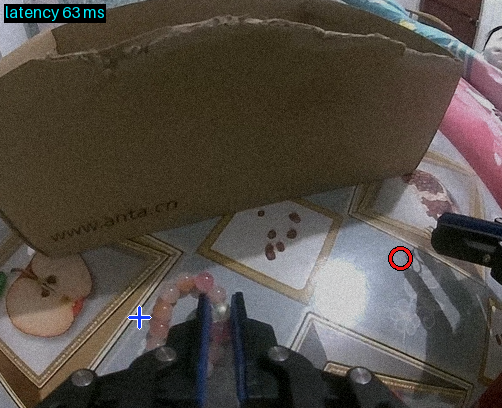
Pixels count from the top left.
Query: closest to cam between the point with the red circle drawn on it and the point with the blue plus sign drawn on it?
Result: The point with the blue plus sign drawn on it
